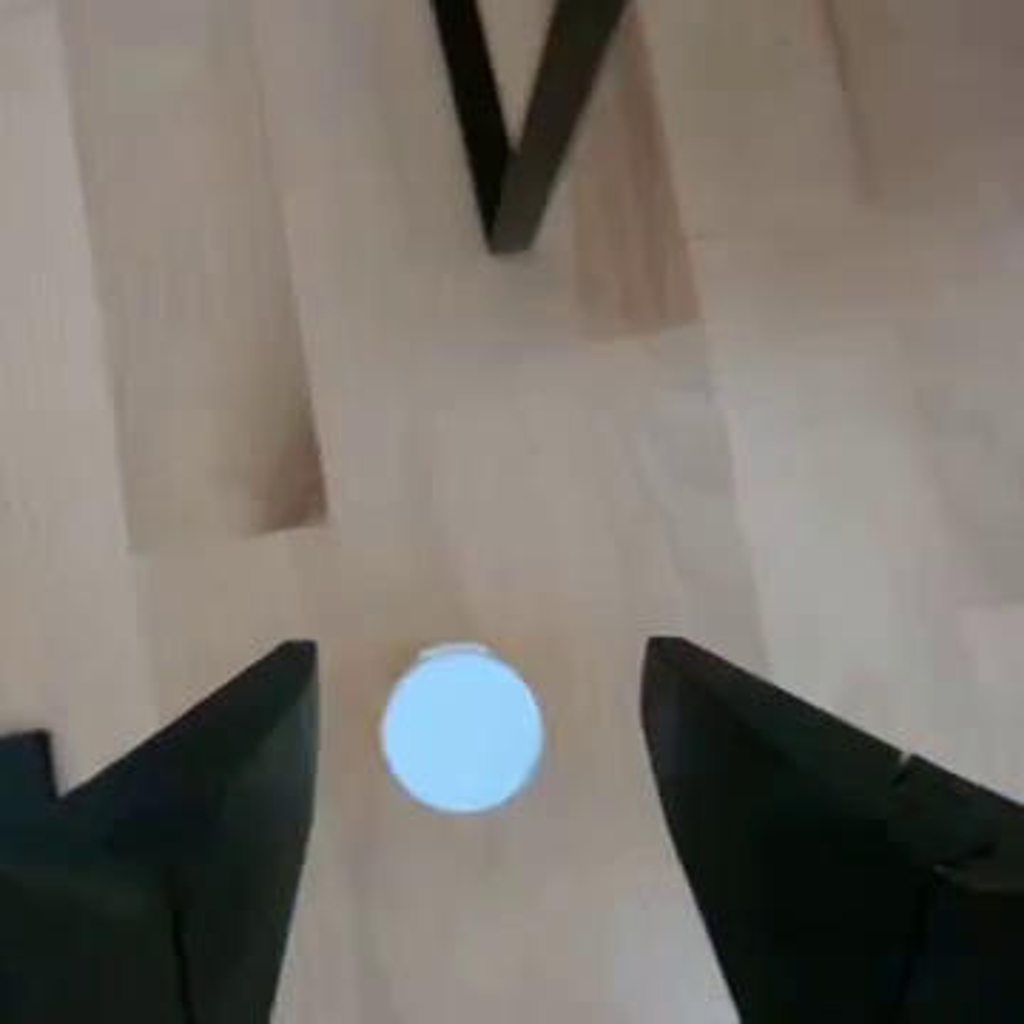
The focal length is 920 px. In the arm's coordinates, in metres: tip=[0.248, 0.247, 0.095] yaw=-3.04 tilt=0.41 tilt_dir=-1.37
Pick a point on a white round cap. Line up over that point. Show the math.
White round cap: at (459, 723)
Going straight down, the gripper lands at: (470, 645)
Offset right in the image: about -0.002 m
Offset up in the image: about -0.012 m
Image right, in the arm's axes = (cos(yaw), sin(yaw)) = (cos(-3.04), sin(-3.04)) = (-0.995, -0.101)
Image up, in the arm's axes = (-sin(yaw), cos(yaw)) = (0.101, -0.995)
Move = offset right * image right + offset up * image up = -0.002 * (-0.995, -0.101) + (-0.012) * (0.101, -0.995) = (0.001, 0.012) m
Goal = tip + move = (0.248, 0.247) + (0.001, 0.012) = (0.249, 0.259) m
Length of the move = sqrt(0.001^2 + 0.012^2) = 0.012 m
Lined up before the move (within 0.02 m)? 0.012 < 0.02, so yes
